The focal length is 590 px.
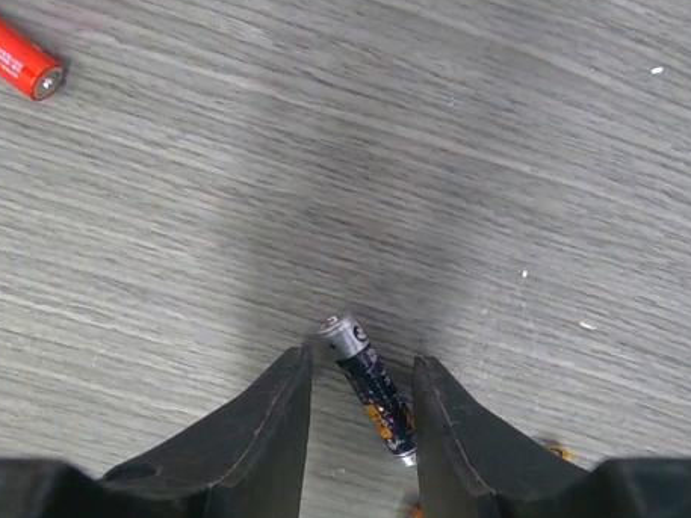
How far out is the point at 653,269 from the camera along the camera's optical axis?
14.7cm

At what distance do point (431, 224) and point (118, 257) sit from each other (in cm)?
7.7

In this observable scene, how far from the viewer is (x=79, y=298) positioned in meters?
0.149

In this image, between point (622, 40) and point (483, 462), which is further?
point (622, 40)

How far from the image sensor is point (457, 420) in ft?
0.312

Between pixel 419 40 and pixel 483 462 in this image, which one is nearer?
pixel 483 462

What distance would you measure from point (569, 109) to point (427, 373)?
73mm

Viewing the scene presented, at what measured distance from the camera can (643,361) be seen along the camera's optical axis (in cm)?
15.0

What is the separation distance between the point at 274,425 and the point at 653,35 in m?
0.125

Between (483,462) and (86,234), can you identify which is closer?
(483,462)

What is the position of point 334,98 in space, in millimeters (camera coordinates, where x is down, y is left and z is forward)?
(-38, 2, 142)

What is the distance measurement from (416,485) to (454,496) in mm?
90

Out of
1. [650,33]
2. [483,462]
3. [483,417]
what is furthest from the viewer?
[650,33]

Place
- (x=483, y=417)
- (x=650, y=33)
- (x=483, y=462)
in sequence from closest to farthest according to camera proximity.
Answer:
1. (x=483, y=462)
2. (x=483, y=417)
3. (x=650, y=33)

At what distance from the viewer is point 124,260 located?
0.148m

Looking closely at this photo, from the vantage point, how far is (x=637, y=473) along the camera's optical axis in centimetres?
3.3

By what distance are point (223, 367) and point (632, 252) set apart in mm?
108

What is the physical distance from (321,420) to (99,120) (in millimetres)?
91

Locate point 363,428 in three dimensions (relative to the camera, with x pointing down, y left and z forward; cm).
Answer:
(4.5, -0.5, 15.3)

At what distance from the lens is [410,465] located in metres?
0.154

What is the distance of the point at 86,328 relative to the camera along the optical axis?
150 mm

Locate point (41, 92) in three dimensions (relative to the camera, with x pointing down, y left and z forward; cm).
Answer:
(-3.7, 6.9, 13.8)

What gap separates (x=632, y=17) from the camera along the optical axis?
0.456 feet
